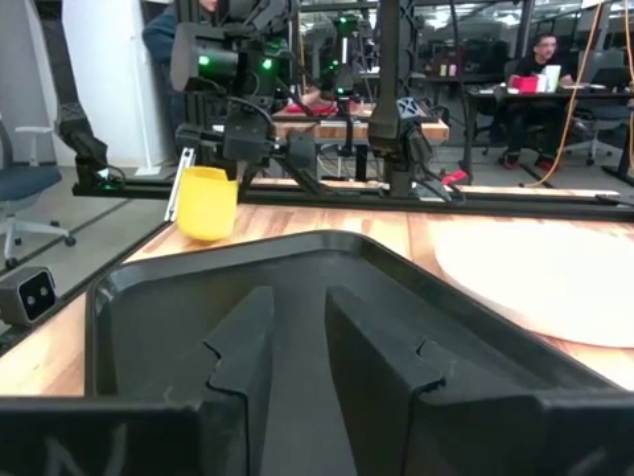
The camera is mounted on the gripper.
Can you estimate how wide the yellow mug actually is? Measure in cm. A rough figure will do. Answer: about 8 cm
depth of the yellow mug
Measure in cm. A rough figure will do. Answer: about 59 cm
